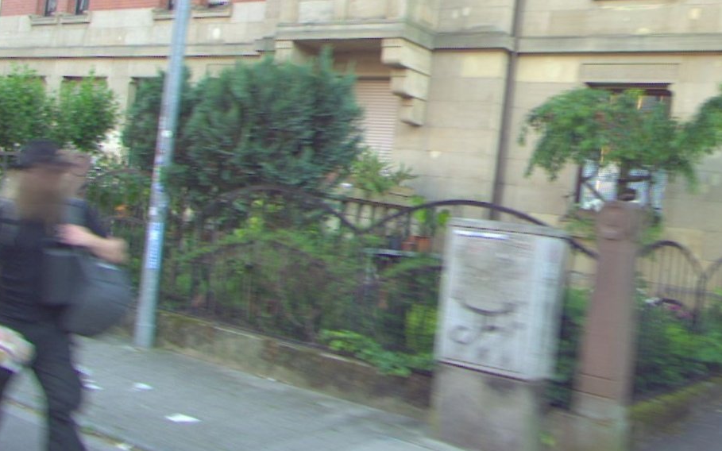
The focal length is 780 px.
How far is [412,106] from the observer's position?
514 inches

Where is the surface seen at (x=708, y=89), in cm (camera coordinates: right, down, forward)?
(486, -186, 1042)

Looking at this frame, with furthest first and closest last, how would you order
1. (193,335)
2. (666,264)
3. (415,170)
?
1. (415,170)
2. (666,264)
3. (193,335)

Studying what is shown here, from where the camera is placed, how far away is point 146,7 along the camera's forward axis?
1887cm

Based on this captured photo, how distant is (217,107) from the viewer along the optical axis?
788 cm

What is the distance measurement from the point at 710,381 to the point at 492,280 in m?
3.35

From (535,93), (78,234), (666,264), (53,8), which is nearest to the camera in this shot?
(78,234)

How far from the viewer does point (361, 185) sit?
11.9 metres

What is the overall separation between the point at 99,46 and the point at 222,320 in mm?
13821

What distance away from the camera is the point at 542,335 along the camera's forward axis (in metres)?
4.99

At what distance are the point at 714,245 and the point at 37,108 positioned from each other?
878 centimetres

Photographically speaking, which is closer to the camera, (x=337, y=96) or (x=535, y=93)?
(x=337, y=96)

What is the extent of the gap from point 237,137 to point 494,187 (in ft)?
20.1

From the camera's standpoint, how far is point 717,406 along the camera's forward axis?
6.98m

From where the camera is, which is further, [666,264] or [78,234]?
[666,264]

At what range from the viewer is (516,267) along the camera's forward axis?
5.07 m

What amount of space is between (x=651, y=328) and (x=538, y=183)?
5913 mm

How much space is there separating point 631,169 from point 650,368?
4388 mm

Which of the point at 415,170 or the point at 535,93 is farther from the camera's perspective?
the point at 415,170

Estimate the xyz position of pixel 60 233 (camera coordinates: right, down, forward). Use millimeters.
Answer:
(-1395, 37, 4052)

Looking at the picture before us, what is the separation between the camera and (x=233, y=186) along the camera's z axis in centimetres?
767

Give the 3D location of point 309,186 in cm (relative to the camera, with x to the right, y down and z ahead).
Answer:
(-43, -32, 706)

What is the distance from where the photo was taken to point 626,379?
4.93 metres
